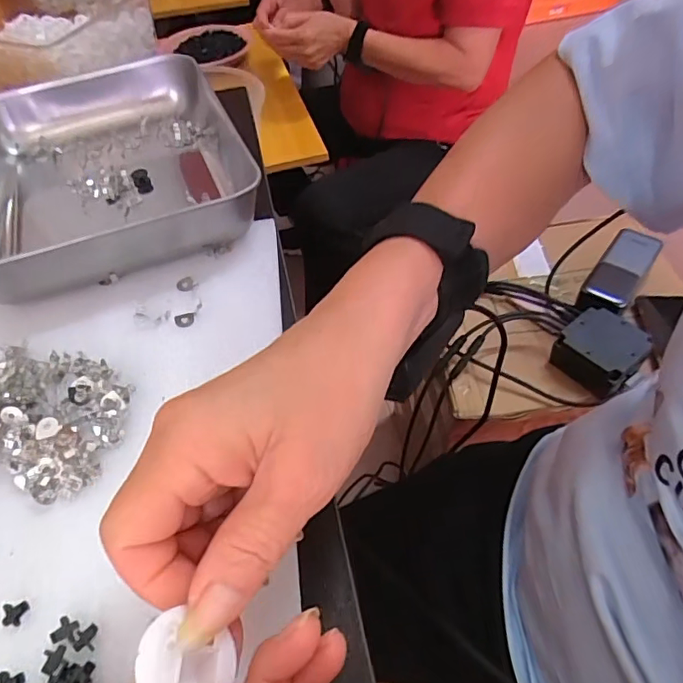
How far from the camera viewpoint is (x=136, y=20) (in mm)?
1063

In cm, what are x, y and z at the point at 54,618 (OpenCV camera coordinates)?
(-12.2, 11.8, 22.4)

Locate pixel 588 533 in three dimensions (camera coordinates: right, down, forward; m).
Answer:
(0.139, 0.108, 0.297)

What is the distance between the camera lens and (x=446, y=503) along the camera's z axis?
1.442ft

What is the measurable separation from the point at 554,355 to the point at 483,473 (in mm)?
224

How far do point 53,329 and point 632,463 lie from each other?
0.35m

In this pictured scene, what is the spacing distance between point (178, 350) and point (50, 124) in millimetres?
293

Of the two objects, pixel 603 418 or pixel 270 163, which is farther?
pixel 270 163

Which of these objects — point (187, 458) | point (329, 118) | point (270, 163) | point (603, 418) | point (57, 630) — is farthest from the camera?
point (329, 118)

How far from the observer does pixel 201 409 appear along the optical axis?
0.561 ft

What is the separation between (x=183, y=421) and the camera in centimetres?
16.9

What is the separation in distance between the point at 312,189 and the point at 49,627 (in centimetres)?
80.8

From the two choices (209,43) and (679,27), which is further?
(209,43)

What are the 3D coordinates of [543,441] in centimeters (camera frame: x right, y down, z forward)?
(16.5, 8.2, 43.0)

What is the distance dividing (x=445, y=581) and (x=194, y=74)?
474 millimetres

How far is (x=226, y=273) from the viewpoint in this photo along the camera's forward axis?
35.7 centimetres

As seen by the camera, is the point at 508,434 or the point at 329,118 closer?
the point at 508,434

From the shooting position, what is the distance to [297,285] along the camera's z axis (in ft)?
4.71

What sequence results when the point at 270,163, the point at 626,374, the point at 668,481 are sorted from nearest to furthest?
the point at 668,481, the point at 626,374, the point at 270,163

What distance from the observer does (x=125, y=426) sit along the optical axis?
0.28 meters

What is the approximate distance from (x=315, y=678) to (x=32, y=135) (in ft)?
1.59

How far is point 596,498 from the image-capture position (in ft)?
1.02

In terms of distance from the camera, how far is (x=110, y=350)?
312mm
